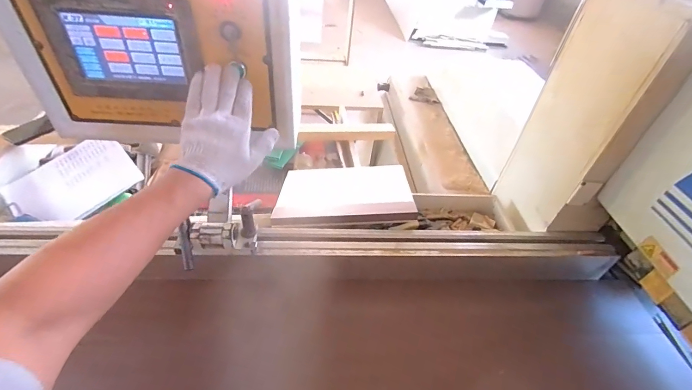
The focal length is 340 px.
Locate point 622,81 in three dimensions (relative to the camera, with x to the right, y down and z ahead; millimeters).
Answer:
(494, -203, 604)

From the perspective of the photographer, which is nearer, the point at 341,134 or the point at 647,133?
the point at 647,133

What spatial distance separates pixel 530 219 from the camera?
0.828 metres

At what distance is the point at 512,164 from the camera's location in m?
0.915

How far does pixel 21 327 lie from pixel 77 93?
389 millimetres

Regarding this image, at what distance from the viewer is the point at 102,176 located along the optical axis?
0.951m

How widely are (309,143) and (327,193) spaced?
1.267ft

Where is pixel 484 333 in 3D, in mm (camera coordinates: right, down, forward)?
(292, 293, 709)

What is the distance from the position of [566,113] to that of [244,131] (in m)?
0.682

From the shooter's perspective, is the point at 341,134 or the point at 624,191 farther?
the point at 341,134

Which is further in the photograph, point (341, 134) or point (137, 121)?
point (341, 134)

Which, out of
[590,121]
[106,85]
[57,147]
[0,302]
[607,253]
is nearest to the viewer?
[0,302]

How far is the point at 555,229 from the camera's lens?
0.776m

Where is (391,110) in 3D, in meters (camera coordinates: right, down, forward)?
(0.214, -0.392, 1.583)

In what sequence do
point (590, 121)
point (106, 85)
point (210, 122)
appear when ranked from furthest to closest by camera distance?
point (590, 121)
point (106, 85)
point (210, 122)

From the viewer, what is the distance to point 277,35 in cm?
48.7

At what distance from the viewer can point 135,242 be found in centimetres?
37.5

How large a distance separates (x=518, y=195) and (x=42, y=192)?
1261mm

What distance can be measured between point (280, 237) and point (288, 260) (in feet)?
0.243

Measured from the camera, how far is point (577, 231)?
0.791 metres

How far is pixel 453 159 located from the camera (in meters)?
1.149

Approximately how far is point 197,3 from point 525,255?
2.488 feet

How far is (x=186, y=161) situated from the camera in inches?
17.77
